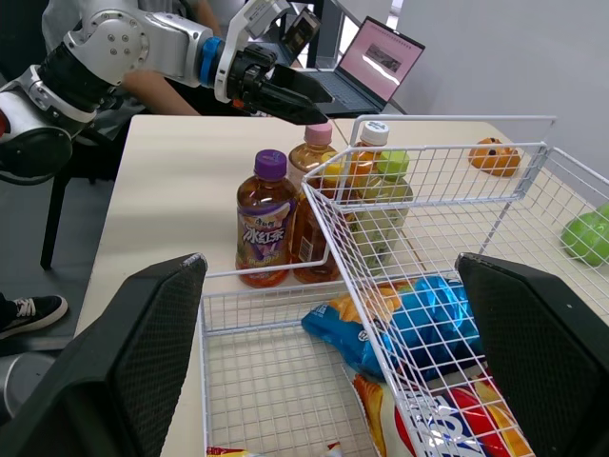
- I'd like to know how much farther pixel <193, 388> is than pixel <463, 401> from where the camera is.
- approximately 2.8 inches
- Estimate the distance between the camera and pixel <321, 273>.
- approximately 15.2 inches
- Which is closer to where the photo was taken from, pixel <198, 430> or pixel <258, 341>?
- pixel <198, 430>
- Guess how far pixel <410, 328> is from the lens.
- approximately 10.7 inches
- How far away from the viewer does pixel <489, 167> sit?
- approximately 26.1 inches
- What distance is there between pixel <463, 401> and pixel <489, 167>?
- approximately 20.6 inches
